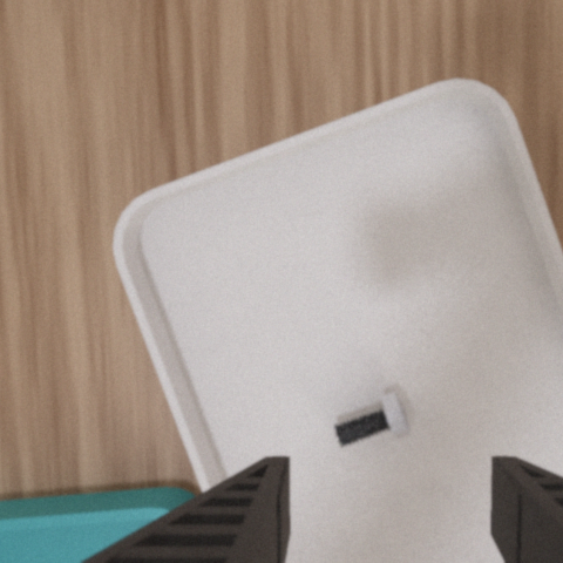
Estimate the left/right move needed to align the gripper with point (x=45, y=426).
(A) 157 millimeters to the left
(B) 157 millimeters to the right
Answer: A
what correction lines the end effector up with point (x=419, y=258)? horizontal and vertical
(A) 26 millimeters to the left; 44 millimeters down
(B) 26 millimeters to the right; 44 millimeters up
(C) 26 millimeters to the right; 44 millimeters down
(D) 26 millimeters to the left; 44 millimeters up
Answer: B
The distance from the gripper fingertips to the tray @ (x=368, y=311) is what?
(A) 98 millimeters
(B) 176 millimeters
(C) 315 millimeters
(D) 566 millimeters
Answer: B
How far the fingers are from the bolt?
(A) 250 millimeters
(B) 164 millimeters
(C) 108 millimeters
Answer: B
